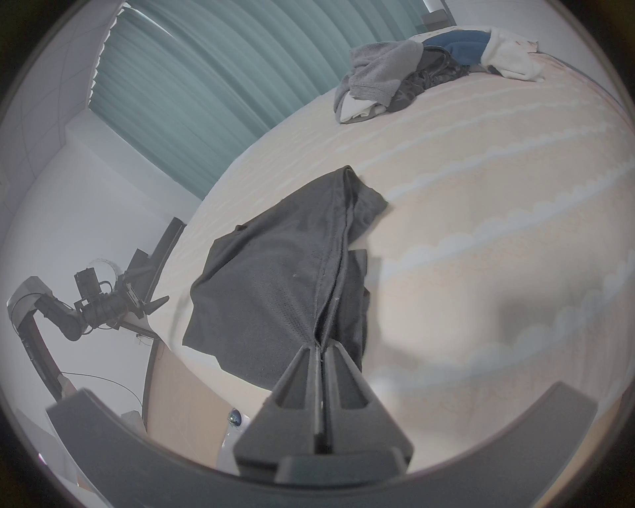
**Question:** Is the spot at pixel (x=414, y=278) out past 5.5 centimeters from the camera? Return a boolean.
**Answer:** true

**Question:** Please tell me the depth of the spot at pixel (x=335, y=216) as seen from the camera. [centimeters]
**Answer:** 15.5 centimeters

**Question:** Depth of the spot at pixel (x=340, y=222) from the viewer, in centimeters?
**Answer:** 14.7 centimeters

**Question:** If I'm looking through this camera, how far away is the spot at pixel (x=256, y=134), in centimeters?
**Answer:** 143.8 centimeters

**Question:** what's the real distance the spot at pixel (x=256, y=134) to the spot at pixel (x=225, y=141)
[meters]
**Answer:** 0.381 meters

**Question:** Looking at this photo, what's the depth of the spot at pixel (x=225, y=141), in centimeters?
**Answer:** 149.6 centimeters

